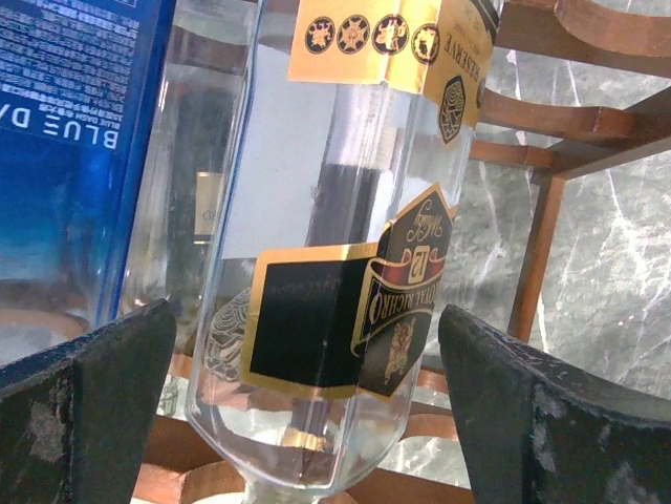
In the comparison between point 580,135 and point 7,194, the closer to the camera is point 7,194.
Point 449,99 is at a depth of 5.1 inches.
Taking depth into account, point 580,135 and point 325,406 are 9.7 inches apart.
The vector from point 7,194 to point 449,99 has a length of 5.0 inches.
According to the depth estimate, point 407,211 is 5.0 inches from the camera.
